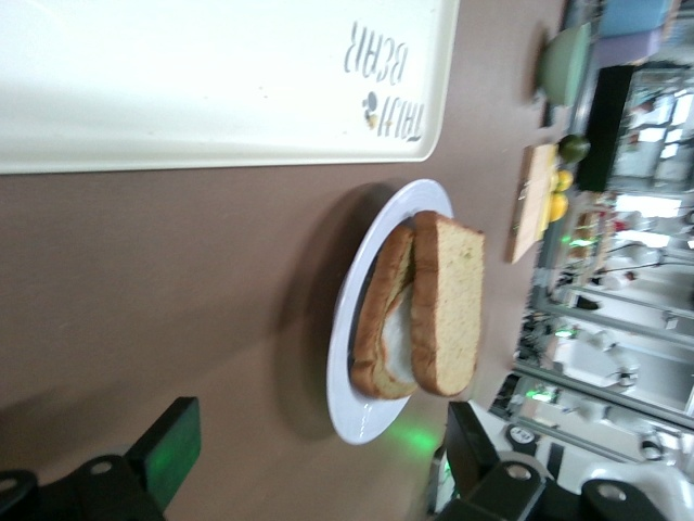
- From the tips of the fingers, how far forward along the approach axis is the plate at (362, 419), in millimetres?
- 163 millimetres
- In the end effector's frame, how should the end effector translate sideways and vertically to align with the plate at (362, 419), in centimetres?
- right 2.0 centimetres, down 7.5 centimetres
